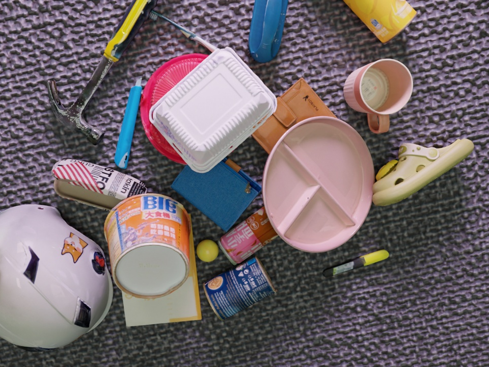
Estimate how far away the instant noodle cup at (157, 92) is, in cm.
77.6
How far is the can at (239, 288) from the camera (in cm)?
83.7
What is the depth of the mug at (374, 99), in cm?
76.8
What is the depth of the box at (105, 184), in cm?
82.0
